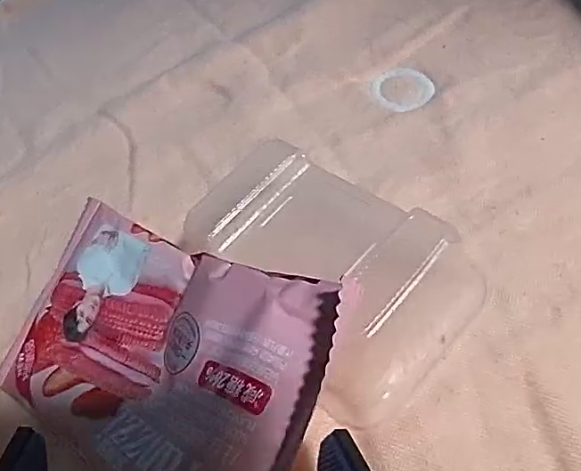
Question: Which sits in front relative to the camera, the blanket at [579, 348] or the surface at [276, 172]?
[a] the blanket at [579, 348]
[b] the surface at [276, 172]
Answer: a

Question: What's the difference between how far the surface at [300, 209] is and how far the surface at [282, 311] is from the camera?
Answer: 32 millimetres

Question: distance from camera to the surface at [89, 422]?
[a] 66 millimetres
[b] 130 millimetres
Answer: b

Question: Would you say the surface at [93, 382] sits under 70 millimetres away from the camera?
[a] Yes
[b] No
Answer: b

